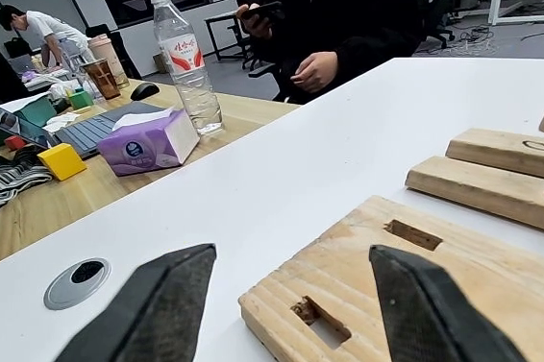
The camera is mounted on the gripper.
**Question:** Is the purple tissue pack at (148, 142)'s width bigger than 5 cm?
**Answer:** Yes.

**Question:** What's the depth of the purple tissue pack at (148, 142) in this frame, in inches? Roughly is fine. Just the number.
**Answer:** 17

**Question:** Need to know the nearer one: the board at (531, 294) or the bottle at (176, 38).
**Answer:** board

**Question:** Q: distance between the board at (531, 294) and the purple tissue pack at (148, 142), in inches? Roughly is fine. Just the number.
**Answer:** 18

